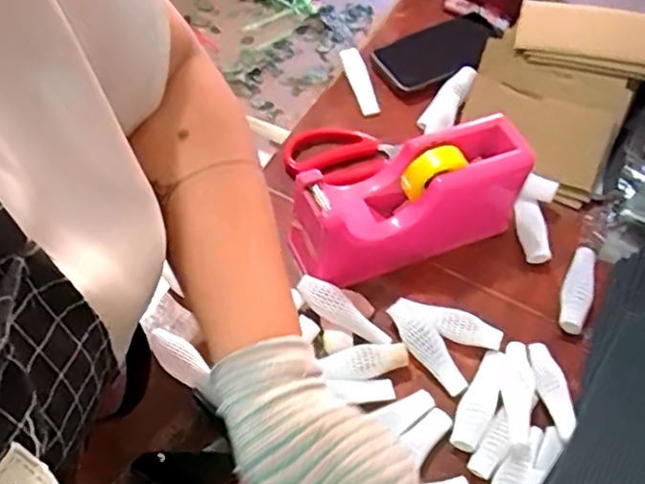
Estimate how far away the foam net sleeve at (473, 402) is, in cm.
48.4
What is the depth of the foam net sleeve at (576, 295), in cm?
53.9
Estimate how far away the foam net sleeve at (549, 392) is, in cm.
48.3
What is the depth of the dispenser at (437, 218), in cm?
53.3
